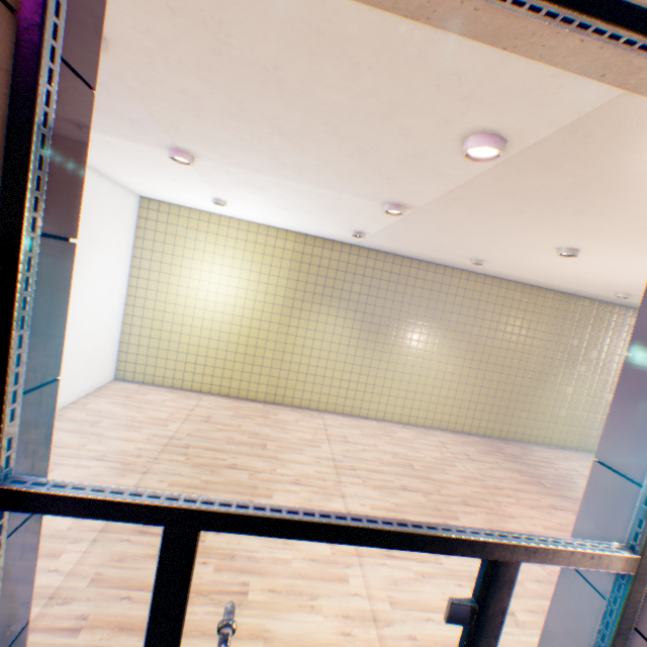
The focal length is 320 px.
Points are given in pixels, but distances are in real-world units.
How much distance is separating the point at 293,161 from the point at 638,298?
875cm

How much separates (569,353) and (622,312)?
1.91 metres

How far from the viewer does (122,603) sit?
9.64ft

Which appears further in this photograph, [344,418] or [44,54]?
[344,418]

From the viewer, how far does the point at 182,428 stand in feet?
20.5

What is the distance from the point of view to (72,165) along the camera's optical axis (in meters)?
1.18

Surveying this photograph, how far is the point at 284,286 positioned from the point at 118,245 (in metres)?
3.69

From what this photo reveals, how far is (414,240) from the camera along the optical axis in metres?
6.13

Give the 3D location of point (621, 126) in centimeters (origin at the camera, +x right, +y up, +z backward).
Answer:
(173, 114, -188)

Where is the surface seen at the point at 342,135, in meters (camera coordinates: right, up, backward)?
(0.15, 1.55, -2.67)

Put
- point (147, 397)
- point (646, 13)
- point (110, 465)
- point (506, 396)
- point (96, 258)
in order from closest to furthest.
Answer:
point (646, 13) < point (110, 465) < point (96, 258) < point (147, 397) < point (506, 396)

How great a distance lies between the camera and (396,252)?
26.1 ft

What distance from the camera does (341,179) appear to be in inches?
145

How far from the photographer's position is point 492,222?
4.14 meters

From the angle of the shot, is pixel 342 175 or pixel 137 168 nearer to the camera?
pixel 342 175

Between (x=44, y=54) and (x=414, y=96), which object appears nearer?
(x=44, y=54)

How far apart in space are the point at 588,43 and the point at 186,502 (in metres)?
2.25

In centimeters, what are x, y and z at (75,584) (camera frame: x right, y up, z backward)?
(-231, -243, -301)

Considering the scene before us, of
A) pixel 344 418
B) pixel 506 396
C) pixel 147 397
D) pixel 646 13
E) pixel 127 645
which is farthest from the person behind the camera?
pixel 506 396

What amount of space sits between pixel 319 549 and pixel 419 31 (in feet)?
16.0

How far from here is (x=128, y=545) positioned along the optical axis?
3525mm

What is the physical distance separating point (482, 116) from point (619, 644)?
2777 mm

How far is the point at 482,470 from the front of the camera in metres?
7.04
